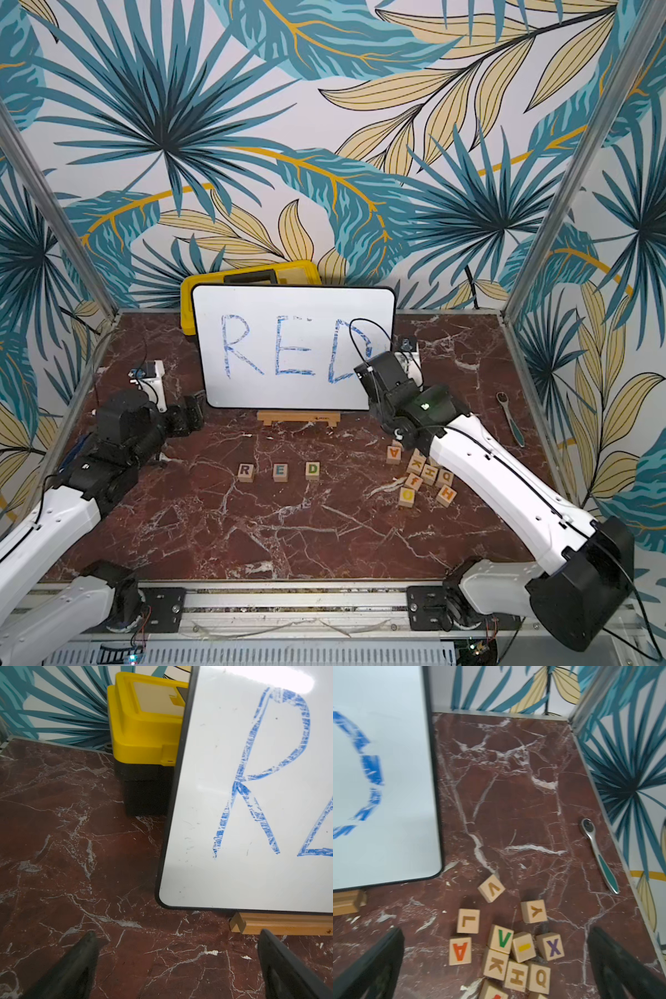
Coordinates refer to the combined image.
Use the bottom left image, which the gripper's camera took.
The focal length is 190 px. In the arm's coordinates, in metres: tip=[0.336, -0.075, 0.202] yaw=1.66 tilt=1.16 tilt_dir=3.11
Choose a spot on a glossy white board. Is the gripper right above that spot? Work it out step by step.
Glossy white board: pixel (315, 795)
Spot straight below the gripper: (139, 969)
Offset right in the image ≈ 0.145 m
Offset up in the image ≈ 0.128 m
Image right, in the arm's axes = (cos(yaw), sin(yaw)) = (cos(1.66), sin(1.66)) = (-0.089, 0.996)
Image up, in the arm's axes = (-sin(yaw), cos(yaw)) = (-0.996, -0.089)
Move = offset right × image right + offset up × image up = 0.145 × (-0.089, 0.996) + 0.128 × (-0.996, -0.089) = (-0.140, 0.133) m
New position = tip + move = (0.336, -0.075) + (-0.140, 0.133) = (0.196, 0.058) m
Length of the move = √((-0.140)² + 0.133²) = 0.193 m
Lined up (within 0.02 m)? 0.193 ≥ 0.02, so no
